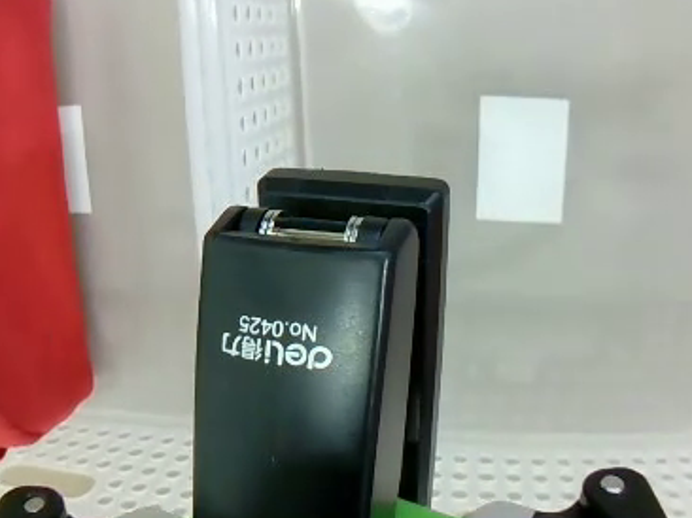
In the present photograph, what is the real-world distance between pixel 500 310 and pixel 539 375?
0.119 feet

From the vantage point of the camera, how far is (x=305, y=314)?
3.39 inches

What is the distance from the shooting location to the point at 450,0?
0.824 ft

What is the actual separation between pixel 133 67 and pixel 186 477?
18.4 cm

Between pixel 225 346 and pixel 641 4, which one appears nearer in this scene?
pixel 225 346

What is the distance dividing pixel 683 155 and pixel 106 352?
0.279 m

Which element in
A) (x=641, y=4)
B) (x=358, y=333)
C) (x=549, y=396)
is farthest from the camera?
(x=549, y=396)

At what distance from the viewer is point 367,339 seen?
85mm

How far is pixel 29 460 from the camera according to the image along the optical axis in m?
0.308

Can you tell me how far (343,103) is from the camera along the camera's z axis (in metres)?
0.272

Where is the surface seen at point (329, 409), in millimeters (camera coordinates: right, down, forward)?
(-2, 19, 86)

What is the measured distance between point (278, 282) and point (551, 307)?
22.0cm

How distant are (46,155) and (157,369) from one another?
0.379ft

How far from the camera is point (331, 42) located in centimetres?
26.5

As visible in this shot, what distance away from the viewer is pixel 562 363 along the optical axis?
29.1 centimetres

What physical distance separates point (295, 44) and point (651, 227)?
6.44 inches

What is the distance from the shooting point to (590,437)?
0.982ft

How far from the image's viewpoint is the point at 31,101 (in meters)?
0.264

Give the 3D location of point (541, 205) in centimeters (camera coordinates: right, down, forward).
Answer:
(8.0, -2.2, 27.1)

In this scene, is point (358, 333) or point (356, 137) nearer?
point (358, 333)

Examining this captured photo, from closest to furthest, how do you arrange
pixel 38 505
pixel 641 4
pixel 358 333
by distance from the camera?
pixel 358 333 → pixel 38 505 → pixel 641 4

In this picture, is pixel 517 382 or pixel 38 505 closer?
pixel 38 505

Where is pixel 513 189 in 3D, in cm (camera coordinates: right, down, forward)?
(6.8, -2.8, 27.1)
